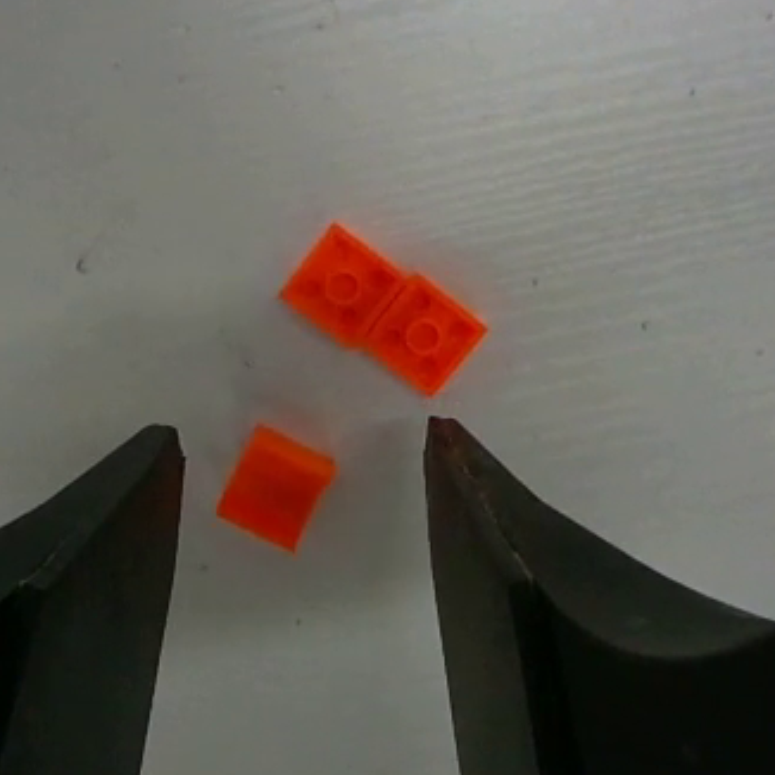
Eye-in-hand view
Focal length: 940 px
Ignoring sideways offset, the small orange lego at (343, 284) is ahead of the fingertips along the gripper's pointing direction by 0.03 meters.
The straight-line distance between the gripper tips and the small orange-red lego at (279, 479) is 0.02 meters.
